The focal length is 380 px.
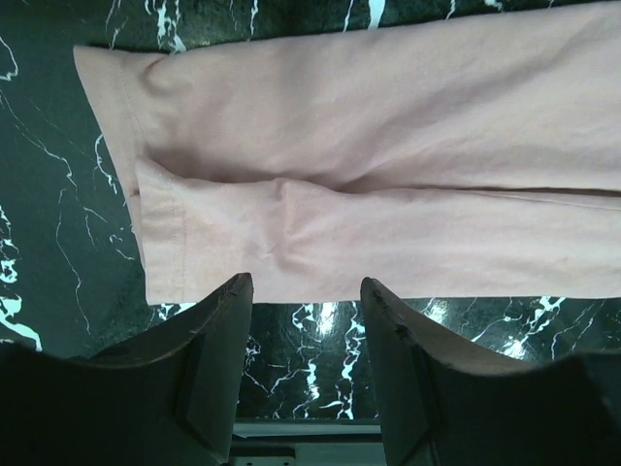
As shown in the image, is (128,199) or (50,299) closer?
(128,199)

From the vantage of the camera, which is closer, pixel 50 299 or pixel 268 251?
pixel 268 251

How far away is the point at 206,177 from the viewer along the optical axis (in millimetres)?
233

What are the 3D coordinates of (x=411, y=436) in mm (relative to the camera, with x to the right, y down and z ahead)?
(22, 43, 81)

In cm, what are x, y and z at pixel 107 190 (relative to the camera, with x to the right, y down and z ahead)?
(-13.2, -3.0, 24.3)

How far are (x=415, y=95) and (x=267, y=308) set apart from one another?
7.49 inches

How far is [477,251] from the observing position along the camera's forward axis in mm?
274

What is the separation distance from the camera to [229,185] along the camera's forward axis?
0.705 ft

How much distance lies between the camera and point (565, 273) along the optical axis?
0.940ft

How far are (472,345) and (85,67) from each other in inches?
8.65

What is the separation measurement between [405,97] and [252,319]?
20.3 cm

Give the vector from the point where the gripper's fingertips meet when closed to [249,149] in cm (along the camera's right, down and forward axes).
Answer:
(-3.5, -7.1, 7.7)

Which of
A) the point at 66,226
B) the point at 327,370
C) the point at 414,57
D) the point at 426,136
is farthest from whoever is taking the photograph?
the point at 327,370

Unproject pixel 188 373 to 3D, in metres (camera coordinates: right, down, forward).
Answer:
(-0.024, 0.027, 0.074)

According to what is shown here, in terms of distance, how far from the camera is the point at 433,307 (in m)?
0.314

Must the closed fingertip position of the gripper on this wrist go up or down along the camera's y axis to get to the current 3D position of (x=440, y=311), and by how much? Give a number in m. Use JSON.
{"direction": "down", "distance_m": 0.043}

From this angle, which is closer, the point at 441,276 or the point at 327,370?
the point at 441,276

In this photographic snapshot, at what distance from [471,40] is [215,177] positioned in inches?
6.37

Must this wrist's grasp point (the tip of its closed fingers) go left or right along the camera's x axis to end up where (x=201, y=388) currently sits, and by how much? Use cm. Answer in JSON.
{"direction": "left", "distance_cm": 2.3}

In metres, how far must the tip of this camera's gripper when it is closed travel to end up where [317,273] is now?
0.124

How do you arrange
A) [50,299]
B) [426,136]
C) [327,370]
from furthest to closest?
[327,370]
[50,299]
[426,136]

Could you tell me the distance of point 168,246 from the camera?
241mm

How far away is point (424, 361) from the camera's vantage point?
0.243ft

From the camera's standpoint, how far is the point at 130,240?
0.263 metres

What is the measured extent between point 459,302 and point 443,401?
27.2 cm

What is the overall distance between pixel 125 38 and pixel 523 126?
233 millimetres

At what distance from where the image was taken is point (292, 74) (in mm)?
202
